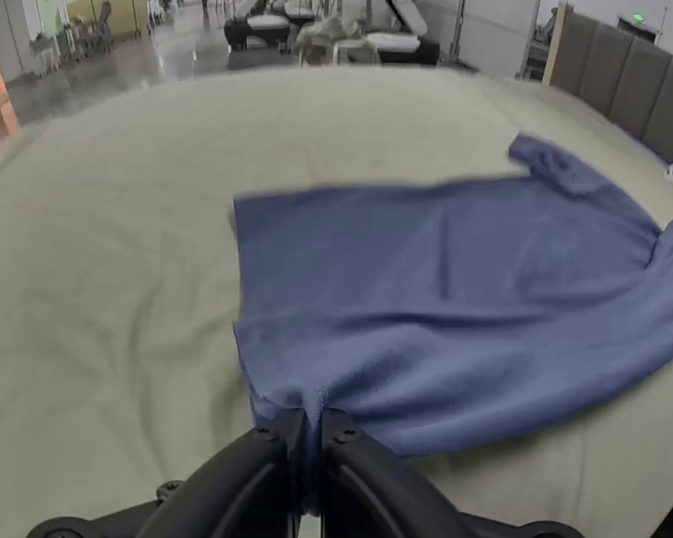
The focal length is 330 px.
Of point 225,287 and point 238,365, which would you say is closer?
point 238,365

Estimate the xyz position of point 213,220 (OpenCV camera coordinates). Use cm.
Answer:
(-13.6, -5.4, 34.9)

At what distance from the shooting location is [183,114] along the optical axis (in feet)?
1.907

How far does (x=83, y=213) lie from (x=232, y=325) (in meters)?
0.295

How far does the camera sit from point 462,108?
0.666 meters

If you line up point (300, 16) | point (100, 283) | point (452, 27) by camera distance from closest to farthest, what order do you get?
1. point (100, 283)
2. point (452, 27)
3. point (300, 16)

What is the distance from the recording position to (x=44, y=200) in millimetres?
378

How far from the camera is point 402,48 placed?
209.2cm

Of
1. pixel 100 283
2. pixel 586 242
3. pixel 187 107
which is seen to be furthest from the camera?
pixel 187 107

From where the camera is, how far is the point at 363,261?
0.948ft

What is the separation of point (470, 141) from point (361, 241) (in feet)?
1.204

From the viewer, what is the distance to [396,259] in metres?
0.291

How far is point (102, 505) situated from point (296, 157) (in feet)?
1.478

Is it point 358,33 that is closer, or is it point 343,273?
point 343,273

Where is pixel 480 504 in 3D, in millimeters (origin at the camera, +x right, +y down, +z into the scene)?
(101, 159, 177)

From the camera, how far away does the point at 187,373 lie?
22.7 cm

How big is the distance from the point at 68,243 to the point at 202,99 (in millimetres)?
488

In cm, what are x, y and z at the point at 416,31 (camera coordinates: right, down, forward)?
(66.4, -186.8, 215.2)

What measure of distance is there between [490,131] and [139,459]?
2.374 ft

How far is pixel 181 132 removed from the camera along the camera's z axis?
20.36 inches

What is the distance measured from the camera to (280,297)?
0.277 meters

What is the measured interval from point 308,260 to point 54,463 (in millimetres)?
280

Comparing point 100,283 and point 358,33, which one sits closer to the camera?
point 100,283
